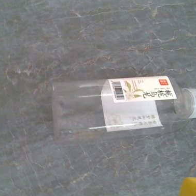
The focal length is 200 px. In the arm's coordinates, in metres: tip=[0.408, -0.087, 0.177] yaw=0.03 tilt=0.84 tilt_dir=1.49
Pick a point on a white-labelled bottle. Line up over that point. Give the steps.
White-labelled bottle: at (125, 108)
Where the gripper would land: (63, 190)
Offset right in the picture ~ 0.070 m
Offset up in the picture ~ 0.089 m
Picture right, in the arm's axes = (cos(yaw), sin(yaw)) = (cos(0.03), sin(0.03)) = (1.000, 0.030)
Picture up, in the arm's axes = (-sin(yaw), cos(yaw)) = (-0.030, 1.000)
Move = offset right * picture right + offset up * picture up = 0.070 * (1.000, 0.030) + 0.089 * (-0.030, 1.000) = (0.067, 0.091) m
Target = tip + move = (0.408, -0.087) + (0.067, 0.091) = (0.475, 0.004) m
Distance to move = sqrt(0.067**2 + 0.091**2) = 0.113 m
Lined up to begin with (within 0.02 m)? 0.113 >= 0.02, so no
